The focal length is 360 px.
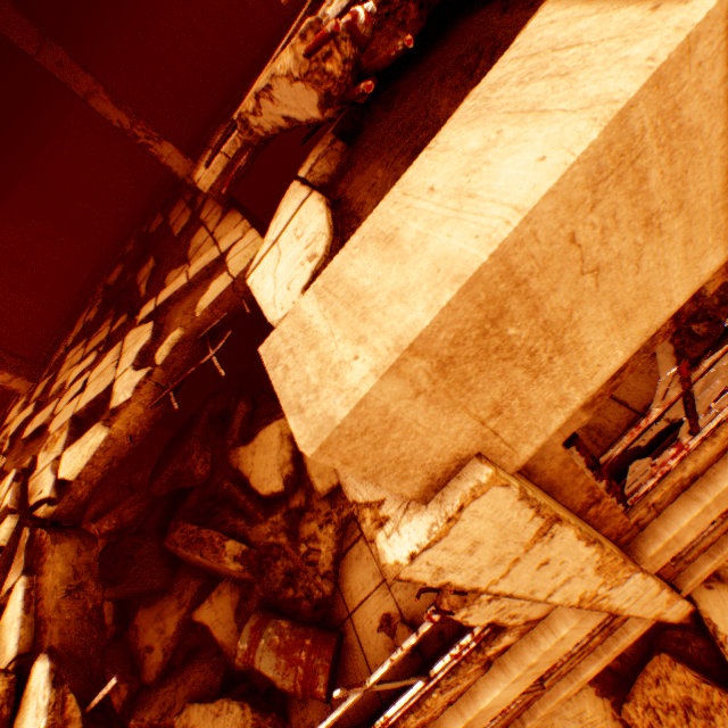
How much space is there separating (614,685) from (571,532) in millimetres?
7042

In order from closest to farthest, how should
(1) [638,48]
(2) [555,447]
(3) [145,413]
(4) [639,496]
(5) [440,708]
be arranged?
(1) [638,48]
(2) [555,447]
(4) [639,496]
(5) [440,708]
(3) [145,413]

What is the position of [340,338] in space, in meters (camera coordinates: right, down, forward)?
(-0.05, -0.06, 0.78)

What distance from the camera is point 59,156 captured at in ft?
36.4

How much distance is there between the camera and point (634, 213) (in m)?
0.74

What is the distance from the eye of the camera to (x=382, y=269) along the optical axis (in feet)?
2.64

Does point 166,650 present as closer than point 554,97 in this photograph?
No

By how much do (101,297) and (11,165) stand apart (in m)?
5.96

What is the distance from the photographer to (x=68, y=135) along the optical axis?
35.9ft

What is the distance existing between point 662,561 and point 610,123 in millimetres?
3559

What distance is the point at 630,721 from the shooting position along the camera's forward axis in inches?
201

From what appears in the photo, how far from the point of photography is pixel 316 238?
1.39m

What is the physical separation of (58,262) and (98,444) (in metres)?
12.7

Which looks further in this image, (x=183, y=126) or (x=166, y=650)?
(x=183, y=126)

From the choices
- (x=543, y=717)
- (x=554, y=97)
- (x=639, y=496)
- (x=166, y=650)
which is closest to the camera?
(x=554, y=97)

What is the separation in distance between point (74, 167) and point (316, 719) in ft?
49.3

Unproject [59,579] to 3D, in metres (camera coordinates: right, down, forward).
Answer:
(-2.06, 1.46, 2.46)

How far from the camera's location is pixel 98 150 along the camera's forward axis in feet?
37.3

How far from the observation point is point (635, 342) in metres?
1.00

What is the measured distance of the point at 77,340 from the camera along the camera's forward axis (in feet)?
20.9

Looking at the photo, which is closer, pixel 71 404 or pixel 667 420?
pixel 667 420

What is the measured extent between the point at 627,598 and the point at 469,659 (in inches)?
47.5

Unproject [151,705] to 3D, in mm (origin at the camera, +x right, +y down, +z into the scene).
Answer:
(-2395, 3859, 4109)
